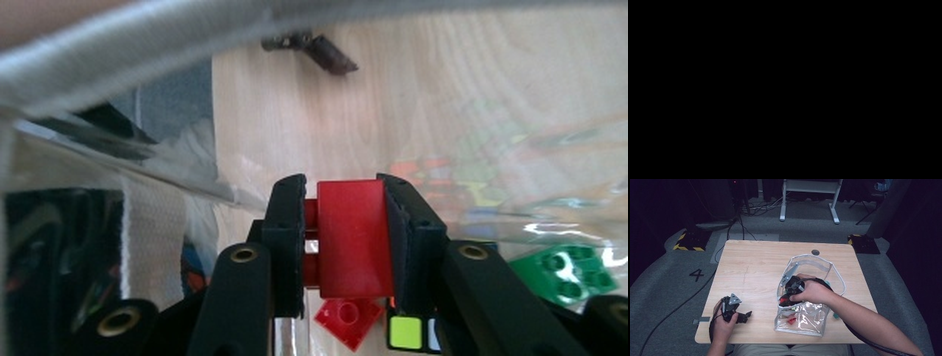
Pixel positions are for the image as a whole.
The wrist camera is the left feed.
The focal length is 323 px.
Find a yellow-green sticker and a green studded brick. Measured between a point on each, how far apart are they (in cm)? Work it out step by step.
Yellow-green sticker: at (406, 331), depth ≈ 15.9 cm
Green studded brick: at (570, 273), depth ≈ 18.2 cm
Gap in the image plane ≈ 10.3 cm
Depth gap = 18.2 − 15.9 = 2.3 cm
Distance = √(gap in the image plane² + depth gap²) = √(10.3² + 2.3²) = 10.6 cm
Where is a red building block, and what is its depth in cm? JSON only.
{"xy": [356, 239], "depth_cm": 9.1}
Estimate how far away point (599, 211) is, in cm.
20.5
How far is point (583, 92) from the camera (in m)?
0.225
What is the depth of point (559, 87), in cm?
22.9
